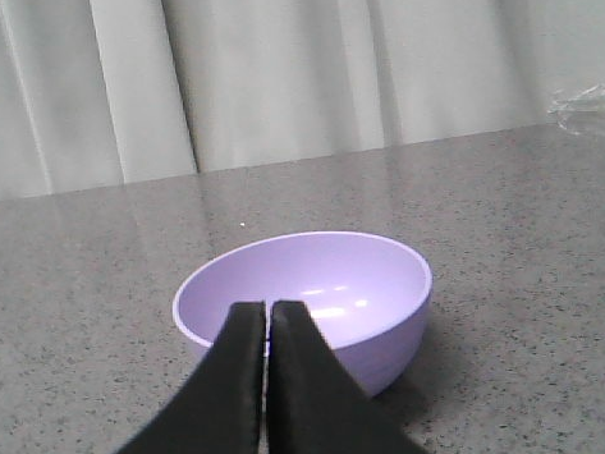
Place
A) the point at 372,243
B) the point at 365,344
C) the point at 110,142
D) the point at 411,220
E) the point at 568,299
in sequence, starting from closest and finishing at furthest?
the point at 365,344
the point at 372,243
the point at 568,299
the point at 411,220
the point at 110,142

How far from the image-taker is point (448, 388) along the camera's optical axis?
332 mm

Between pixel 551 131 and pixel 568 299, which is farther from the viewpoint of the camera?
pixel 551 131

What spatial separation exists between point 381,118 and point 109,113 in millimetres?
335

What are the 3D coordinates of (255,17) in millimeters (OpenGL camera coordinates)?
(-56, 248, -740)

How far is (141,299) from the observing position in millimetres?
474

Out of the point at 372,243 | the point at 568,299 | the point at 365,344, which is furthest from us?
the point at 568,299

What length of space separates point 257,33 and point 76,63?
0.220 meters

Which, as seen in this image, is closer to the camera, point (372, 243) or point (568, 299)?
point (372, 243)

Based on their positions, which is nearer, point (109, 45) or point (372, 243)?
point (372, 243)

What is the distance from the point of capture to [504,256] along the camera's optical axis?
0.463 metres

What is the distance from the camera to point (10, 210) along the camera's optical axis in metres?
0.747

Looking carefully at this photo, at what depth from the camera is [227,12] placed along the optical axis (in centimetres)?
74.3

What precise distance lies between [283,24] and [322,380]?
0.700 meters

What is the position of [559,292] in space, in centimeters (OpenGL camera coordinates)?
(15.8, -4.0, -40.8)

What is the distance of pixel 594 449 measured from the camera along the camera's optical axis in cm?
28.3

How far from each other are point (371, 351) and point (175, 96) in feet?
1.788

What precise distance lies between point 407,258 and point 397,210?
22.9 centimetres

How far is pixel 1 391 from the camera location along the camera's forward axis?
38.4cm

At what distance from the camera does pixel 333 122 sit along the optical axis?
781 mm

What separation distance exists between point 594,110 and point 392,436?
2.582 feet

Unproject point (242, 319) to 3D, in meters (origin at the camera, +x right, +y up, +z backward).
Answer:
(-0.010, -0.015, -0.108)

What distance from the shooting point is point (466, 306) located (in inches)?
15.93
